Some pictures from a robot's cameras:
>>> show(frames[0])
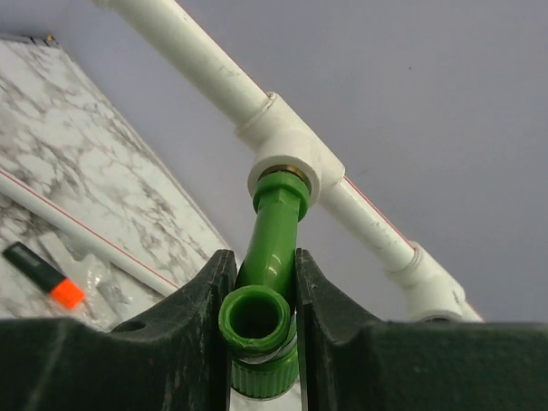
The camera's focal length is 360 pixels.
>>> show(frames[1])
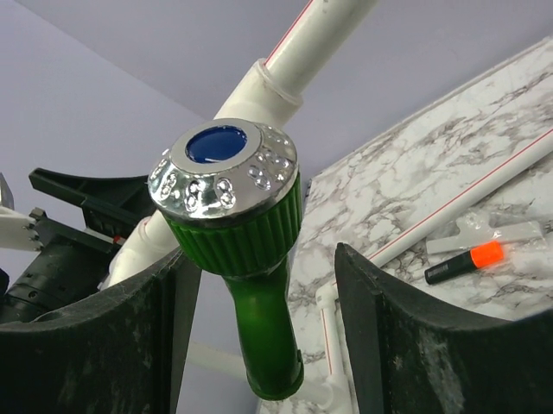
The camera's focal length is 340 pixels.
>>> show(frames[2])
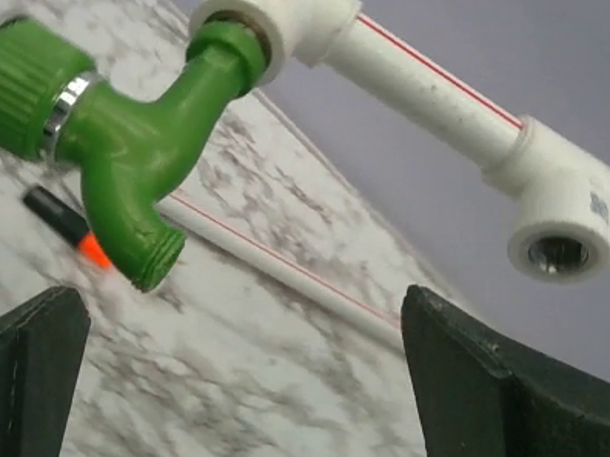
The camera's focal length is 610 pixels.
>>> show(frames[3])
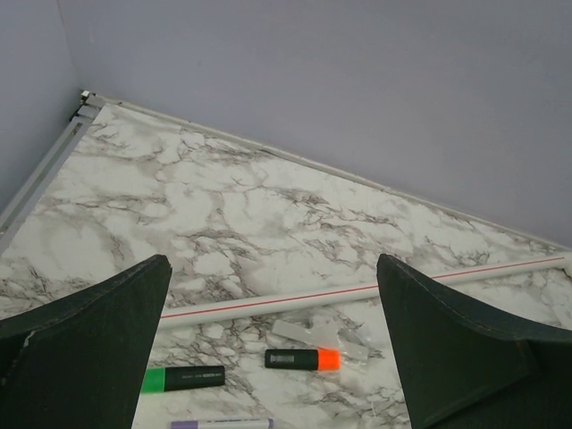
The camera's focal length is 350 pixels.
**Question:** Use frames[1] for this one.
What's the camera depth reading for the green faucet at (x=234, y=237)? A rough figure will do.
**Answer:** It's 0.09m away.

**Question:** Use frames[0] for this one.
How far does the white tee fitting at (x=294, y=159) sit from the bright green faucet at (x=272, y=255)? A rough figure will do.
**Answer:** Just about 0.06m.

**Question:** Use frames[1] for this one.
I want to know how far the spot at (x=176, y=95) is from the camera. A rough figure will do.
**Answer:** Roughly 0.83m from the viewpoint.

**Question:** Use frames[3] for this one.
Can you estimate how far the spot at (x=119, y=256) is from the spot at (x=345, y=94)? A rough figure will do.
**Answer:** Somewhere around 0.42m.

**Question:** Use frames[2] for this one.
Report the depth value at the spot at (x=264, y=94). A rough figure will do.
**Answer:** The depth is 0.84m.

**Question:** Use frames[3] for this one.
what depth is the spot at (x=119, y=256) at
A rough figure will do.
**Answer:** Somewhere near 0.49m.

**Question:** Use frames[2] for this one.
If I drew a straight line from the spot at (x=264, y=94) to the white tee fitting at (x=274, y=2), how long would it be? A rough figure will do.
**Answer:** I get 0.64m.

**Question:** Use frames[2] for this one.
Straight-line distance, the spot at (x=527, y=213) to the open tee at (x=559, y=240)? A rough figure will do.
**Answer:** 0.02m

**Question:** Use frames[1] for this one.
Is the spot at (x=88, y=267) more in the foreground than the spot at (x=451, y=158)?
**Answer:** Yep

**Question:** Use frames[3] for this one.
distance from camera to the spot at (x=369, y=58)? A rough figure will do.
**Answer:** Around 0.51m.

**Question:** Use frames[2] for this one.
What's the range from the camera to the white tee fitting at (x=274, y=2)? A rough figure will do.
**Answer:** Approximately 0.21m.

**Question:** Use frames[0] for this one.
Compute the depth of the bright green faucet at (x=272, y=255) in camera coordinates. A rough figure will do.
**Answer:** Roughly 0.13m from the viewpoint.

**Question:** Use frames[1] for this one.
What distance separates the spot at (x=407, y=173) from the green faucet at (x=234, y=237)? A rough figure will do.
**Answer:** Around 0.61m, point to point.

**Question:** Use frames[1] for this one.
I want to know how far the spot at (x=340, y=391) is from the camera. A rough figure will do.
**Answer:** Close to 0.49m.

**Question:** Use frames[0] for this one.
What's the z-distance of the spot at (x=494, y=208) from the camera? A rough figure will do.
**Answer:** Approximately 0.60m.

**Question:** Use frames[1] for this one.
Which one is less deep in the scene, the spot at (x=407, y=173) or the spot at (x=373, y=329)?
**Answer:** Should be the spot at (x=373, y=329).

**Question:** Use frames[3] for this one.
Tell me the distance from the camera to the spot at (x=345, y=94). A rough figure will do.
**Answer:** The spot at (x=345, y=94) sits about 0.56m away.

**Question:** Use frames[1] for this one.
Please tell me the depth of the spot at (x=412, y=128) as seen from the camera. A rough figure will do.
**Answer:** 0.70m or so.

